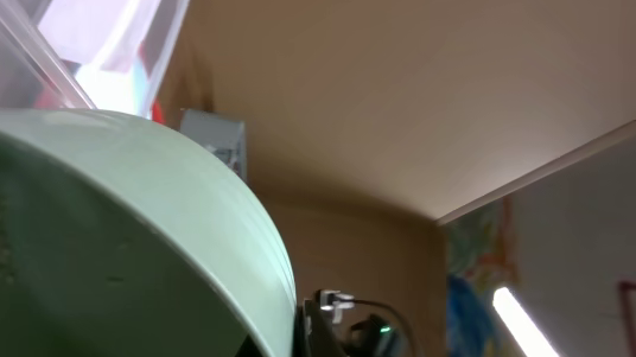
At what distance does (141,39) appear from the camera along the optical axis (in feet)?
0.74

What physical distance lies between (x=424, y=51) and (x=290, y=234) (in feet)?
2.69

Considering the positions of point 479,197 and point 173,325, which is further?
point 479,197

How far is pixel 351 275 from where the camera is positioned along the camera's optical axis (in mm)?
1249

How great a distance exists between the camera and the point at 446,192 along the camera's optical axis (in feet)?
3.40

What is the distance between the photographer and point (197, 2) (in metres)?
0.54

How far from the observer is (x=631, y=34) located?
512 millimetres

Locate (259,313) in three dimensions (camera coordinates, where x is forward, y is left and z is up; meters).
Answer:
(0.064, 0.010, -0.023)

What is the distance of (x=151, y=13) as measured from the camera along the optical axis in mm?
234

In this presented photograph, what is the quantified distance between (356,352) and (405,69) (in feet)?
1.55

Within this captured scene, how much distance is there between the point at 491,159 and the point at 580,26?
0.38 meters

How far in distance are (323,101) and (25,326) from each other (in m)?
0.66

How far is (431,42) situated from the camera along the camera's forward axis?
0.56m

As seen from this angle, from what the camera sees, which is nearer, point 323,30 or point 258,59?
point 323,30

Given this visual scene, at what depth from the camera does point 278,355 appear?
64 millimetres

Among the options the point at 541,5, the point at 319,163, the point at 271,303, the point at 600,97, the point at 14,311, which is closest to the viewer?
the point at 271,303

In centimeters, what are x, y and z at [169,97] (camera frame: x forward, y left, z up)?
(56.1, 22.2, 12.0)

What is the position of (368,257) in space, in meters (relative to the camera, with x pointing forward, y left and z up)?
(1.274, -0.163, -0.261)

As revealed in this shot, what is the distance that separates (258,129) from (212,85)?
0.537 ft

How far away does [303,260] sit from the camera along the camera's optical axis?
1.24m

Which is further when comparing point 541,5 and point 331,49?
point 331,49

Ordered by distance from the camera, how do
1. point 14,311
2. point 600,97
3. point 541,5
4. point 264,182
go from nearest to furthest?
point 14,311 → point 541,5 → point 600,97 → point 264,182

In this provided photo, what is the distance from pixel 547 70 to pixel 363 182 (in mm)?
528
